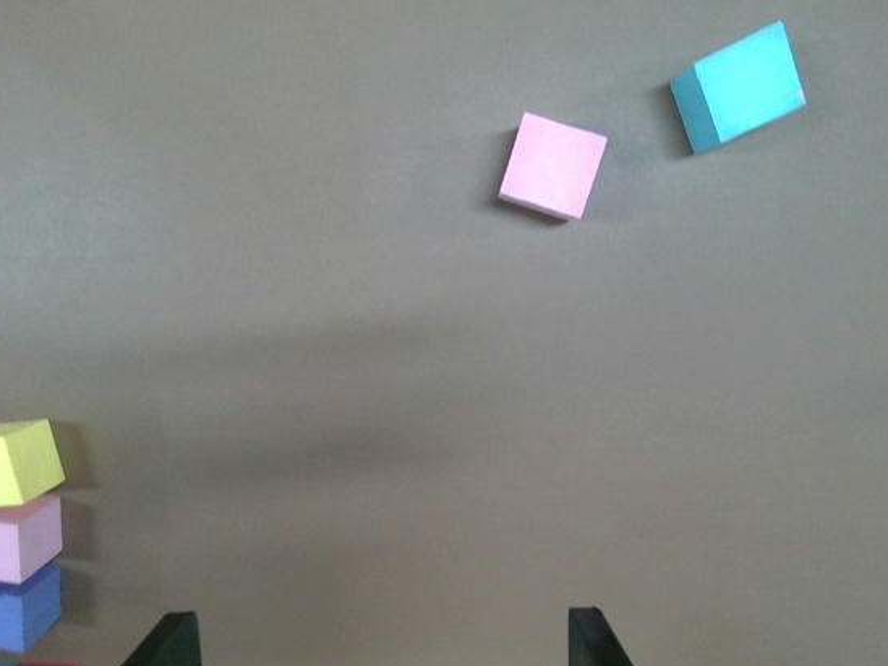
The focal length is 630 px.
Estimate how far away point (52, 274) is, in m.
0.559
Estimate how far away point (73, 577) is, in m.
0.635
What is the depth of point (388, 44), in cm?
49.2
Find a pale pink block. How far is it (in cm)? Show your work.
Position in the image: (4, 543)
Edges: (6, 508), (14, 582)
Size in pixels = √((14 − 6)² + (582 − 508)²) = 74 px
Real size ≈ 6.8 cm
Distance from the camera = focal length × real size / size in pixels = 630 × 6.8 / 74 = 57.9 cm
